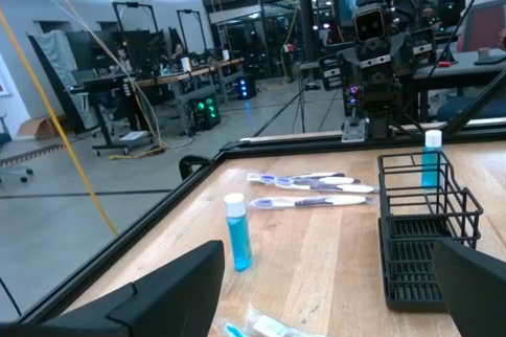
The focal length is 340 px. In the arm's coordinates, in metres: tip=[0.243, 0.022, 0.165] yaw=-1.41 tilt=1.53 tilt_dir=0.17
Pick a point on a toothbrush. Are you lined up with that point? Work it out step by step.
Toothbrush: at (270, 328)
Going straight down, the gripper lands: below the image
Offset right in the image ≈ -0.058 m
Offset up in the image ≈ 0.147 m
Image right, in the arm's axes = (cos(yaw), sin(yaw)) = (cos(-1.41), sin(-1.41)) = (0.160, -0.987)
Image up, in the arm's axes = (-sin(yaw), cos(yaw)) = (0.987, 0.160)
Move = offset right × image right + offset up × image up = -0.058 × (0.160, -0.987) + 0.147 × (0.987, 0.160) = (0.136, 0.081) m
New position = tip + move = (0.243, 0.022) + (0.136, 0.081) = (0.379, 0.103) m
Distance to move = √(0.136² + 0.081²) = 0.158 m
Lined up (within 0.02 m)? 0.158 ≥ 0.02, so no
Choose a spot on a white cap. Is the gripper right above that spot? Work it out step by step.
White cap: at (235, 207)
Going straight down, the gripper lands: below the image
Offset right in the image ≈ -0.093 m
Offset up in the image ≈ 0.253 m
Image right, in the arm's axes = (cos(yaw), sin(yaw)) = (cos(-1.41), sin(-1.41)) = (0.160, -0.987)
Image up, in the arm's axes = (-sin(yaw), cos(yaw)) = (0.987, 0.160)
Move = offset right × image right + offset up × image up = -0.093 × (0.160, -0.987) + 0.253 × (0.987, 0.160) = (0.235, 0.132) m
New position = tip + move = (0.243, 0.022) + (0.235, 0.132) = (0.478, 0.154) m
Distance to move = √(0.235² + 0.132²) = 0.270 m
Lined up (within 0.02 m)? 0.270 ≥ 0.02, so no
